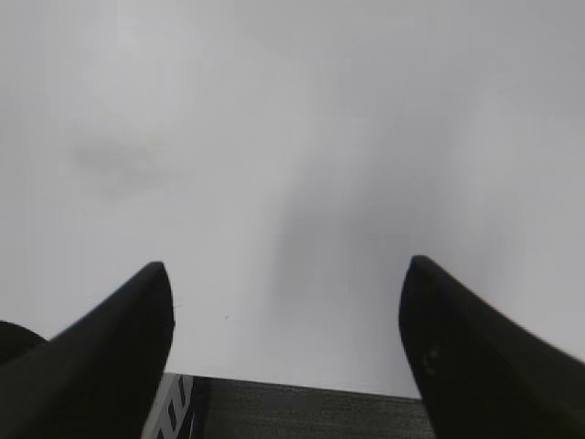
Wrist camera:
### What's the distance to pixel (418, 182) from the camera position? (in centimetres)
27.8 centimetres

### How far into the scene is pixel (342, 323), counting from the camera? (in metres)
0.295 metres

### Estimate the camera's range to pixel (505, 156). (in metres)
0.279 metres

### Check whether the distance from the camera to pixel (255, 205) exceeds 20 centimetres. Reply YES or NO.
YES

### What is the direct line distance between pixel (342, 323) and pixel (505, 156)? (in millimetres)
147 millimetres

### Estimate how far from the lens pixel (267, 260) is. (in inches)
11.1 inches

